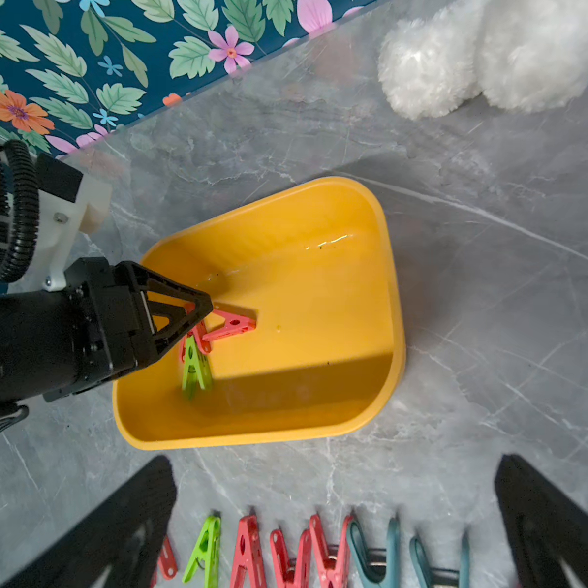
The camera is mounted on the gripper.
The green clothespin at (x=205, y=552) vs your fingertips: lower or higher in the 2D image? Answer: lower
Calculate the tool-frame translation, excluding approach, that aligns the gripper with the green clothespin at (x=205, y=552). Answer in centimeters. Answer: 9.7 to the left / 20.8 down
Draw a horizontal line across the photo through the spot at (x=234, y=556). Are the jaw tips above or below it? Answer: above
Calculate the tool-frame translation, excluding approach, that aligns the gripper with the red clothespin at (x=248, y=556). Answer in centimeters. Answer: 5.9 to the left / 19.1 down
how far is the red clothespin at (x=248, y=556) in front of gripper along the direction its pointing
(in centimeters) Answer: 7.3
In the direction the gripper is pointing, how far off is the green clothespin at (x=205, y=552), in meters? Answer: 0.084
